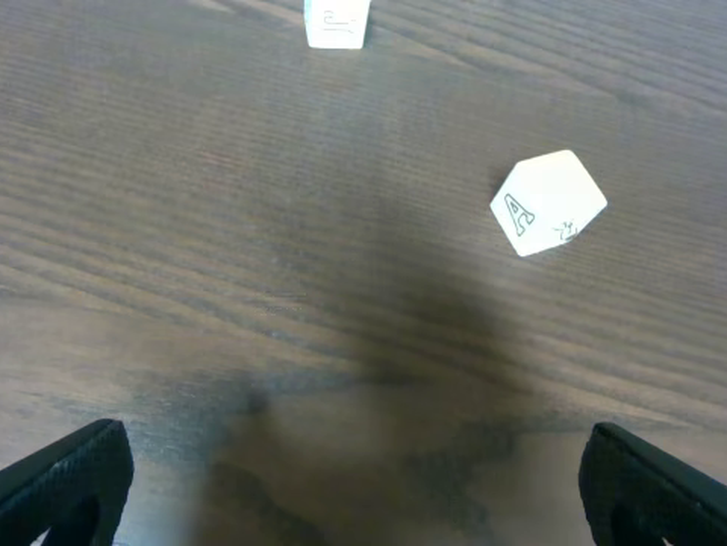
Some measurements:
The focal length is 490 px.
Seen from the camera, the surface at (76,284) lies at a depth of 0.18 meters.
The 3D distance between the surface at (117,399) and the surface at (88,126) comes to 0.13 meters.
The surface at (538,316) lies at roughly 0.21 meters from the camera.
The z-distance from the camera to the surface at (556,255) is 0.22 meters.
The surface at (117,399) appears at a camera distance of 0.17 meters.
